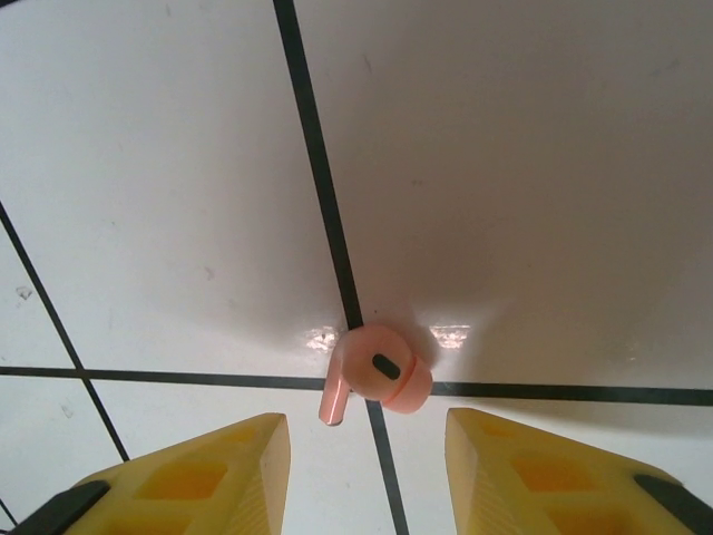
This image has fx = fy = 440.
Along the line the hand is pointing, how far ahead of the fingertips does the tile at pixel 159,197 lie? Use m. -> The tile at pixel 159,197 is 0.033 metres ahead.
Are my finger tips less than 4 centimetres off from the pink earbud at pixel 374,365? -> yes
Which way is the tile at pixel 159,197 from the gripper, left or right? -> Left, as far as I can tell.
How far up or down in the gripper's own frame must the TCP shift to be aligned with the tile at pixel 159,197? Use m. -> The gripper should go 0.042 metres up.
